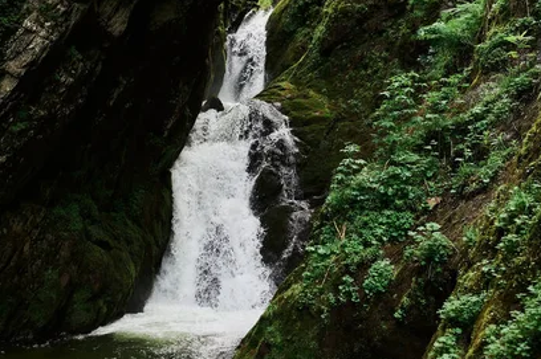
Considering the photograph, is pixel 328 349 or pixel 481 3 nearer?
pixel 328 349

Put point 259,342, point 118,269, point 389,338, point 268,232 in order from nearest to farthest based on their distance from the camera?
point 389,338, point 259,342, point 118,269, point 268,232

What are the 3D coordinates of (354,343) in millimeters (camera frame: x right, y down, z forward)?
(1169, 2307, 7593)

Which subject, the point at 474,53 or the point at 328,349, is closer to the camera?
the point at 328,349

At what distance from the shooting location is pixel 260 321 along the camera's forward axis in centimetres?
897

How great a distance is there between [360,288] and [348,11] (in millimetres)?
12251

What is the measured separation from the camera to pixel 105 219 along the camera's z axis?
13881mm

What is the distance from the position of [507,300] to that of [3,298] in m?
9.33

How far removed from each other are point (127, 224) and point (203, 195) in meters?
3.30

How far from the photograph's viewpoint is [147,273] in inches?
595

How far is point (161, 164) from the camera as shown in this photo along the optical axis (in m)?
16.1

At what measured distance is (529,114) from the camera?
27.2 ft

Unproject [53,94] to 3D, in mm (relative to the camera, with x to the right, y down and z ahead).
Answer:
(-4377, -1715, 10438)

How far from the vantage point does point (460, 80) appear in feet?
37.3

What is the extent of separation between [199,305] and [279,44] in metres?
12.6

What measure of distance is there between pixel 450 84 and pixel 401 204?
3.84 meters

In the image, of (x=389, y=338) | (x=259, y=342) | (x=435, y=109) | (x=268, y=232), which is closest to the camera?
(x=389, y=338)

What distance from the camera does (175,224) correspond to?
55.0 ft

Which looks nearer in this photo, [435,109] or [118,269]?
[435,109]

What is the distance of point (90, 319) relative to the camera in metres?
12.0

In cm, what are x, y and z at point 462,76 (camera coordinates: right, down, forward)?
(371, -202, 1078)

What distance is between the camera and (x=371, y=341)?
742 cm

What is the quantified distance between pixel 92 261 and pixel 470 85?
9.04 m
